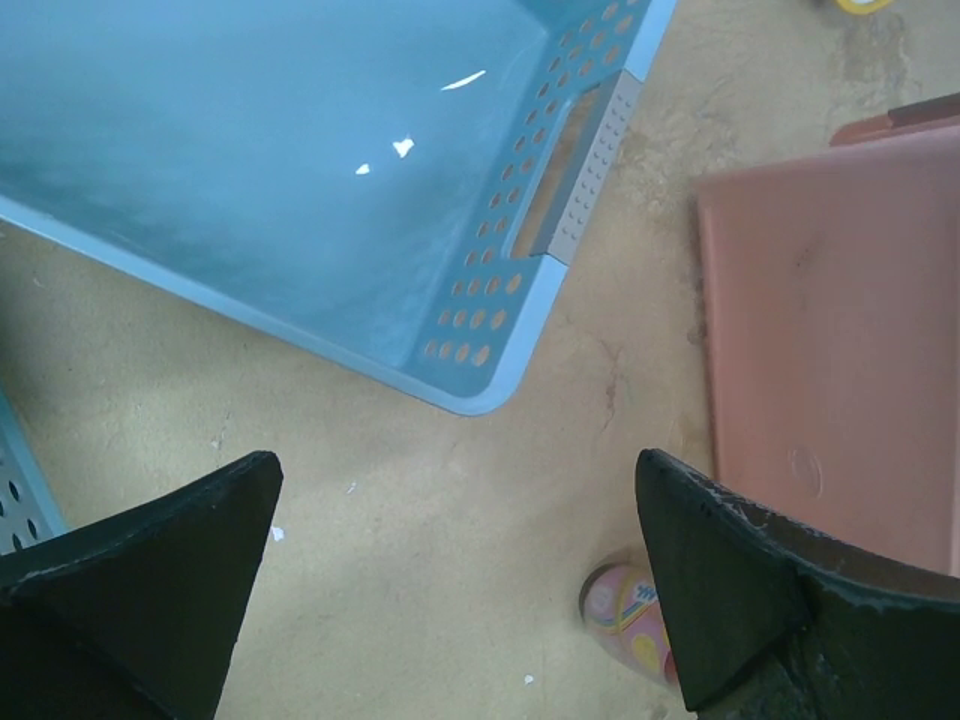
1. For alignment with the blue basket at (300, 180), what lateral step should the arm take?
left by 0.071 m
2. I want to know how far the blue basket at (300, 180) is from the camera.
0.248 m
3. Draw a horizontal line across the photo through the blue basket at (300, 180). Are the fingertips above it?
no
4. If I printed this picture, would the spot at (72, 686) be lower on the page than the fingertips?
yes
